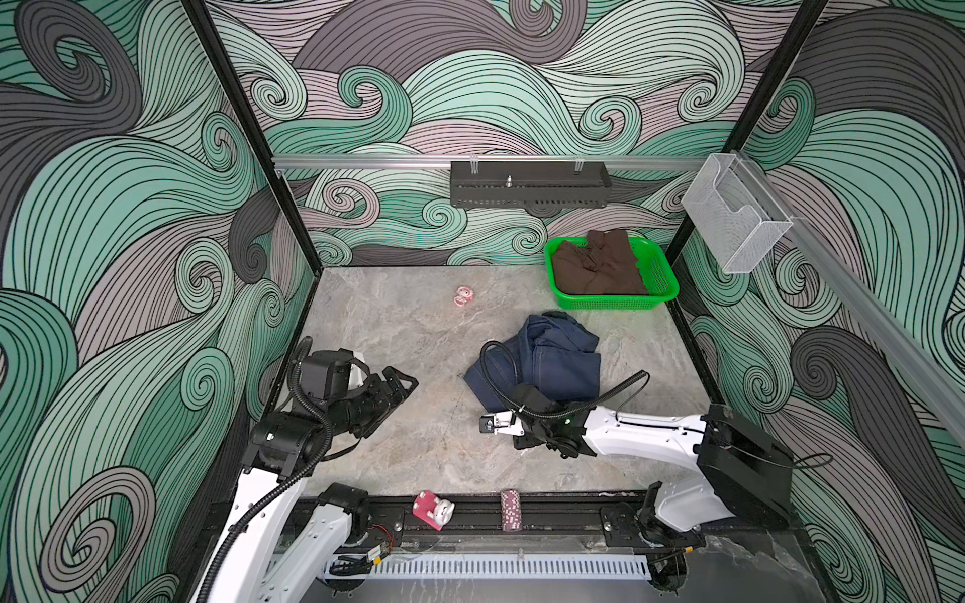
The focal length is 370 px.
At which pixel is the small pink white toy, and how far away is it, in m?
(464, 294), 1.133 m
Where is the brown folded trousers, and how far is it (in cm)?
(608, 264), 116.1 cm
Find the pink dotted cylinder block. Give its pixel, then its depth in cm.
(511, 507), 74.3 cm
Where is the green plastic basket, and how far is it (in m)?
(661, 281), 1.135 m
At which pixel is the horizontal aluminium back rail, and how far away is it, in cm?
(618, 162), 99.2 cm
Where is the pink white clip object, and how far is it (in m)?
(437, 512), 0.699 m
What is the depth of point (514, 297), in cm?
117.8
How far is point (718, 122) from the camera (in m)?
0.926
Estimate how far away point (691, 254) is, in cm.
115.6
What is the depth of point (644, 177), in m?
1.043
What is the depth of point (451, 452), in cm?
84.9
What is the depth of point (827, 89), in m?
0.719
